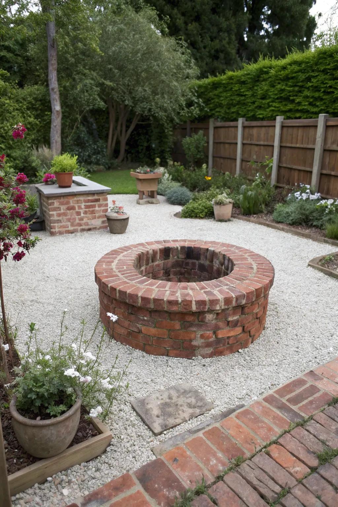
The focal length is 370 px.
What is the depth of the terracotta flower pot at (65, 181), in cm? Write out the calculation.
Edges: (55, 175), (73, 175)
Physical span ≈ 32.9 cm
Span in the image = 73 - 55 = 18 px
Depth = focal length * physical span / span in the image = 370 * 32.9 / 18 = 676.3 cm
